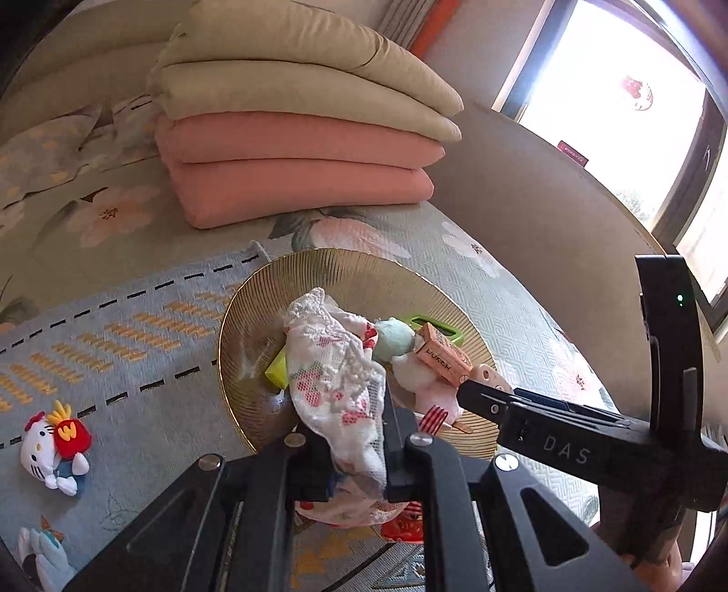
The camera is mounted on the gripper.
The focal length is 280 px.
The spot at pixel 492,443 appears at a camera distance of 20.7 centimeters.
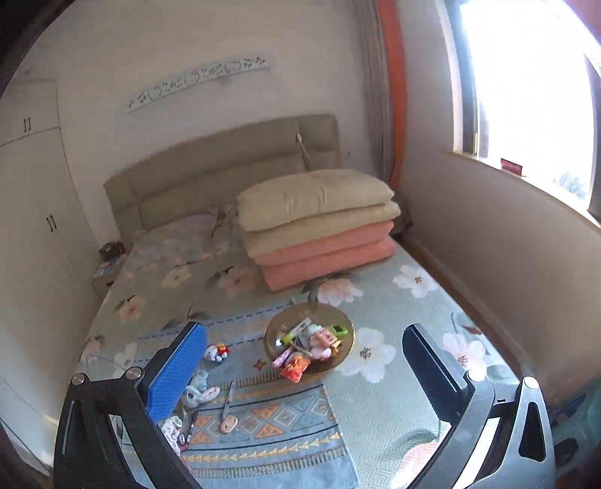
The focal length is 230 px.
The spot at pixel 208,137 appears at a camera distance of 138.8 centimeters.
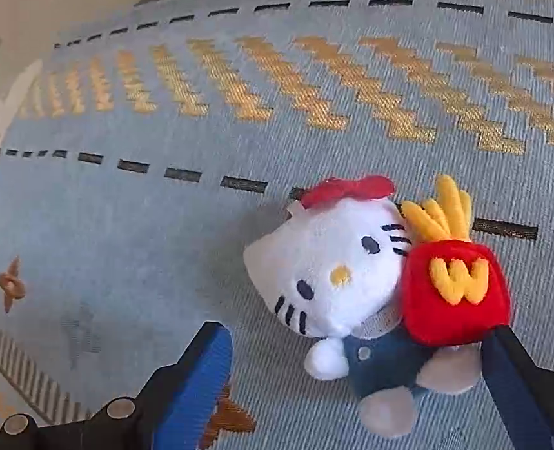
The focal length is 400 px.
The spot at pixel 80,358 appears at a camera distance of 19.1 centimeters.
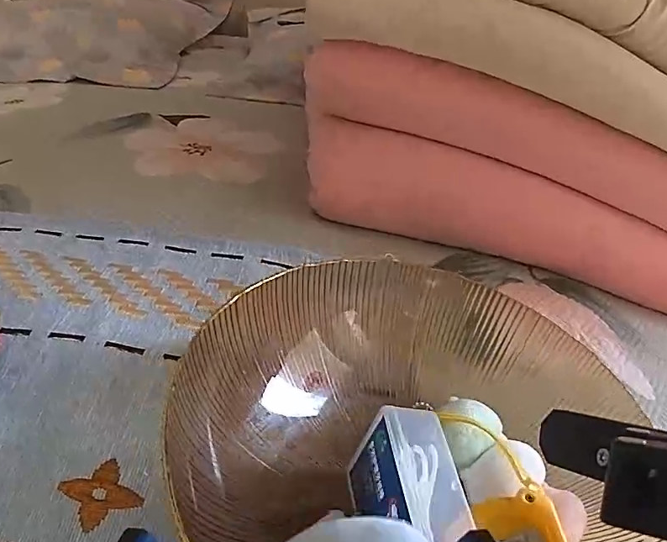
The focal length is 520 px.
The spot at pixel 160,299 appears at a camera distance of 34.9 centimeters.
